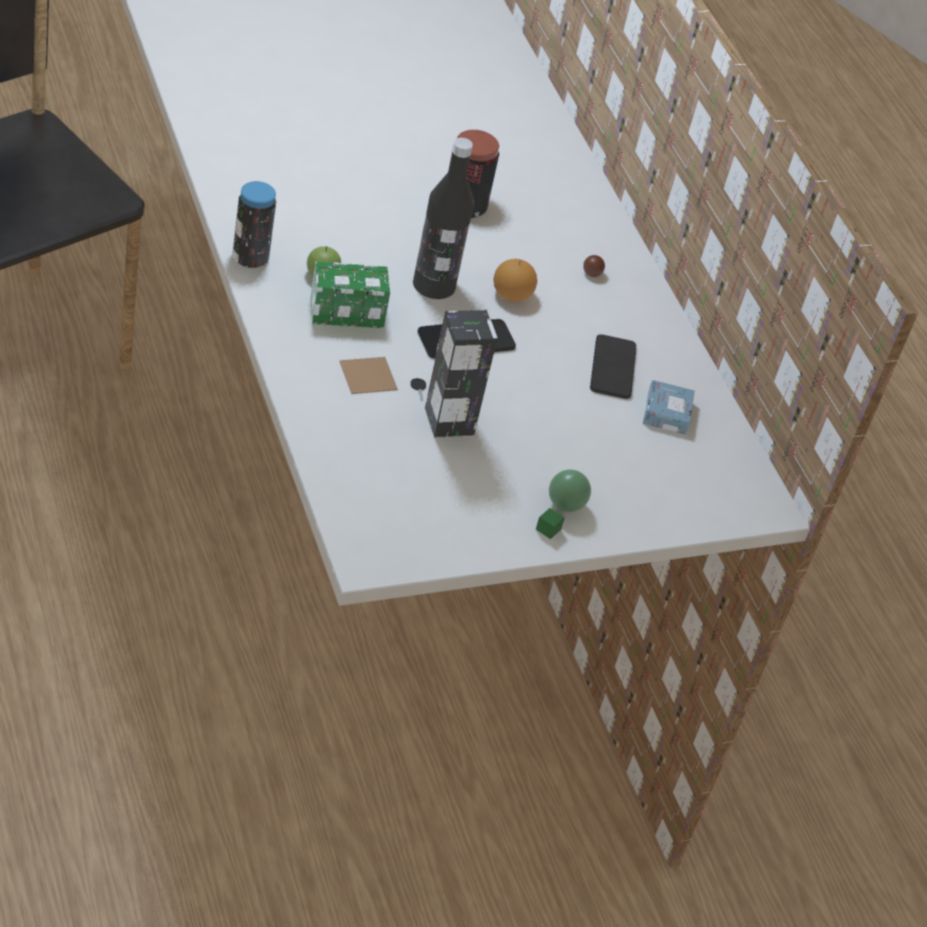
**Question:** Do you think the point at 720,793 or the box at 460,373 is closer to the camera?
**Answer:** The nearer one is the box at 460,373.

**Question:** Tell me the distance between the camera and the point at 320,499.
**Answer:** Maybe 3.04 m.

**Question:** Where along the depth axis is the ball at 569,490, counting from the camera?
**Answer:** It's about 3.06 m away.

